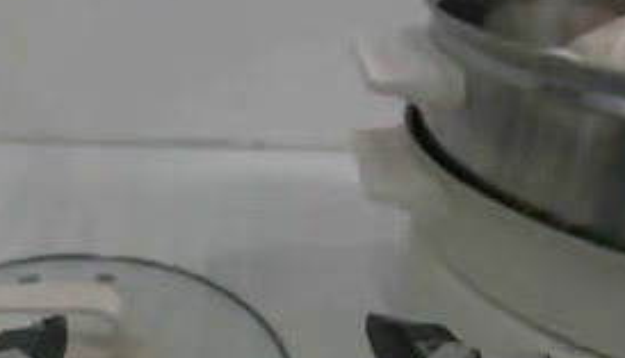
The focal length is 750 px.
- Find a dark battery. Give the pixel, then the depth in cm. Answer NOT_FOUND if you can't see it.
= NOT_FOUND
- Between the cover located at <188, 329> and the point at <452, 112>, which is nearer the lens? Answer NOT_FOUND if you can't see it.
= point at <452, 112>
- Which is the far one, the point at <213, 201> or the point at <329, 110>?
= point at <329, 110>
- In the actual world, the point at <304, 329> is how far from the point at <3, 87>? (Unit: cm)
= 40.4
